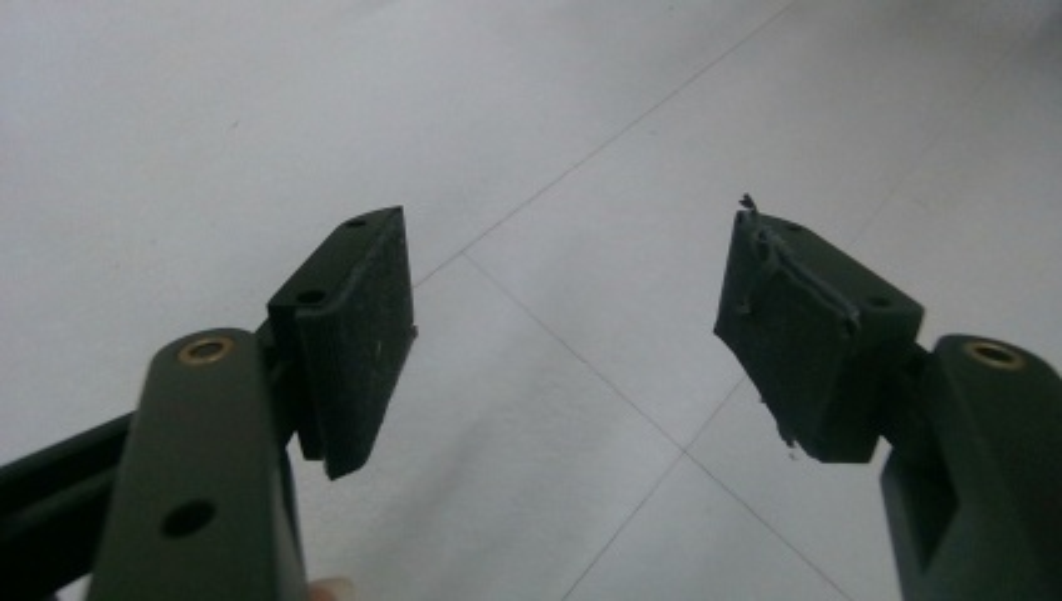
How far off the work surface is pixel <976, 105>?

about 0.0 cm

